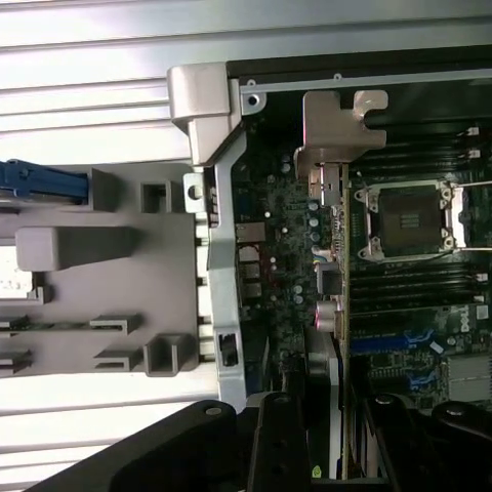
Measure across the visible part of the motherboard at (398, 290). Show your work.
Physical span ≈ 24.6 cm
Edges: (390, 141), (405, 394)
Apparent span = √((405 - 390)² + (394 - 141)²) = 253 px
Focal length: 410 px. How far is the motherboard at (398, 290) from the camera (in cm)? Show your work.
Depth = focal length · physical span / apparent span = 410 · 24.6 / 253 = 39.9 cm
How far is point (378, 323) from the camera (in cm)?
39.1
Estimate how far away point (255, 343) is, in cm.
32.4
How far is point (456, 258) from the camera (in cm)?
38.9
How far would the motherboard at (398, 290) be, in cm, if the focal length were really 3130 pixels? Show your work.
Depth = focal length · physical span / apparent span = 3130 · 24.6 / 253 = 304.3 cm
